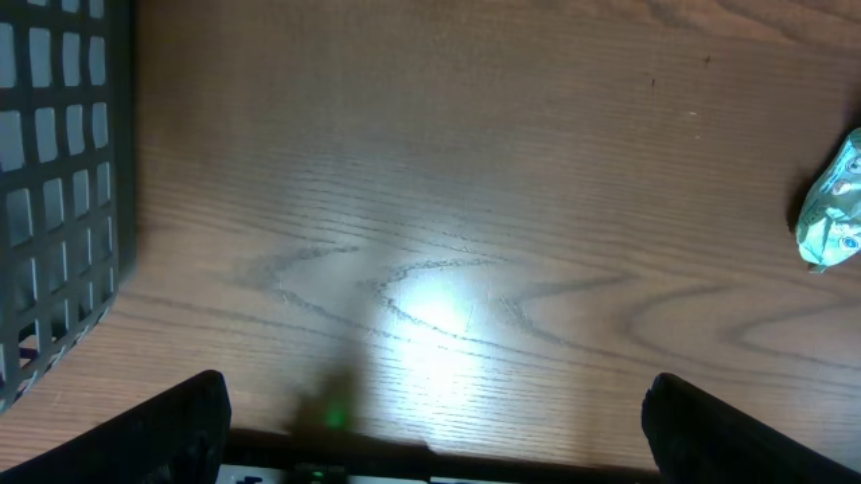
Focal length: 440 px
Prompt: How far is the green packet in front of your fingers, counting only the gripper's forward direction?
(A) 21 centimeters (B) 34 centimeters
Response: (A) 21 centimeters

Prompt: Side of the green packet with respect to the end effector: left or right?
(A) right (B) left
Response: (A) right

